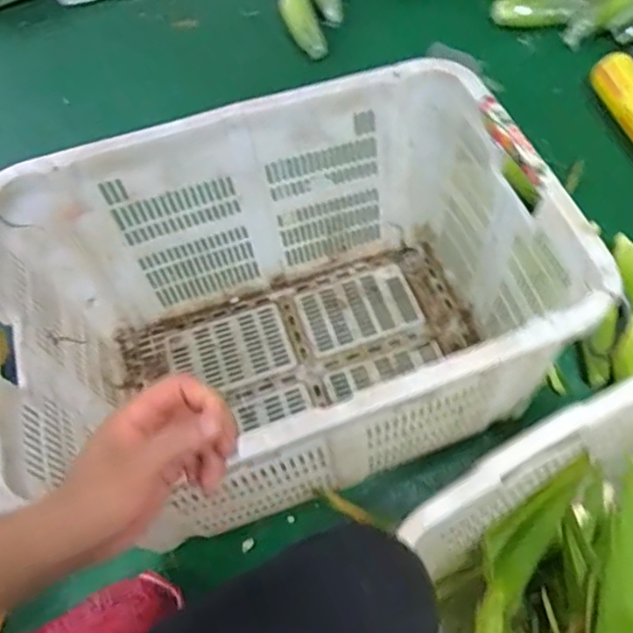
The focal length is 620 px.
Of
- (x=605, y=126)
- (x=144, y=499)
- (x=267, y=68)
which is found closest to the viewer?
(x=144, y=499)

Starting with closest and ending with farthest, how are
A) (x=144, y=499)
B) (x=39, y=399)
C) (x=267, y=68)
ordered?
(x=144, y=499), (x=39, y=399), (x=267, y=68)

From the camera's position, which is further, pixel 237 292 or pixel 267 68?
pixel 267 68

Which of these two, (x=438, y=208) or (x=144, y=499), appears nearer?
(x=144, y=499)

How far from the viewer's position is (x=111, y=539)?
0.41m

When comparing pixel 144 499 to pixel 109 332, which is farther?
pixel 109 332

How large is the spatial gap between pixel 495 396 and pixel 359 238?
0.44m

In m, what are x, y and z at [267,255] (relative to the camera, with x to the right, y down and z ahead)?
(-0.082, -0.106, 1.090)

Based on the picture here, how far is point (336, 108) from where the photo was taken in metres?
0.88

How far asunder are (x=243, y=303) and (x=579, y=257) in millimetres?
594

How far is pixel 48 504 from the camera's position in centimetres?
40.1

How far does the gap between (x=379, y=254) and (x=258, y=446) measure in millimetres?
606

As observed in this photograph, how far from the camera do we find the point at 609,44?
1.36 metres

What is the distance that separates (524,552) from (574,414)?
20.8cm

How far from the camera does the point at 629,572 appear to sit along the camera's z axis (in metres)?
0.63

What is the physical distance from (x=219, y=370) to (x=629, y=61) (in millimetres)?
999

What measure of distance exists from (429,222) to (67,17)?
1144mm

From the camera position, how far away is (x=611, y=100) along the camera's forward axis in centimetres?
121.0

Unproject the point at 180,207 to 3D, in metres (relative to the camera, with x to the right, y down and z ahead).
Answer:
(-0.201, -0.165, 0.957)

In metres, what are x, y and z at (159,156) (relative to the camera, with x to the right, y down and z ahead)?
(-0.210, -0.217, 0.865)

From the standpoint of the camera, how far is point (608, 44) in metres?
1.36

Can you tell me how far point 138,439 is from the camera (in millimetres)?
396

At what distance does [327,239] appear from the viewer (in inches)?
43.40
